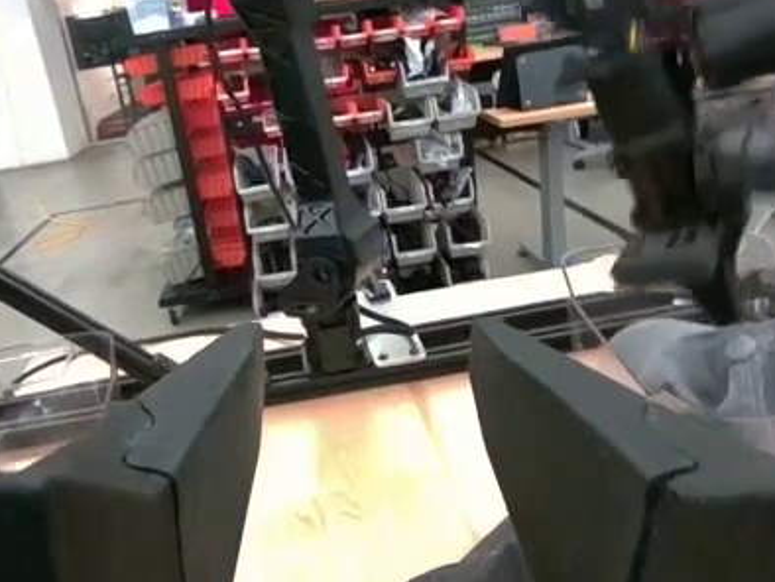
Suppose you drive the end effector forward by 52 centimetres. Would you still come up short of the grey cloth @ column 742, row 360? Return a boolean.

False

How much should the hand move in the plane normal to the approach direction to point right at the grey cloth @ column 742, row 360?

Right: 24.8 centimetres and down: 14.0 centimetres

